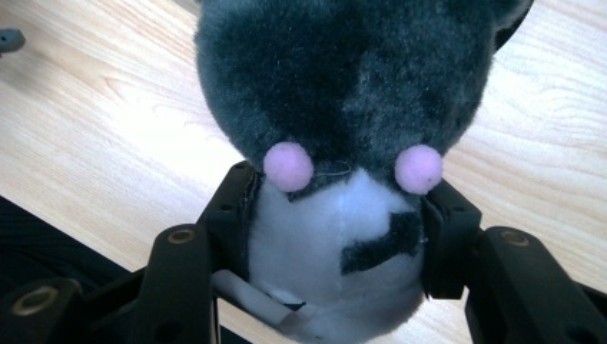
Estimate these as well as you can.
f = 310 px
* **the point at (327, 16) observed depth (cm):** 5.7
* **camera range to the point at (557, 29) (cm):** 21.4
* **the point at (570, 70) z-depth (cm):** 21.6
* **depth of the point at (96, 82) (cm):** 25.3
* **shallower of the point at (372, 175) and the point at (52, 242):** point at (372, 175)
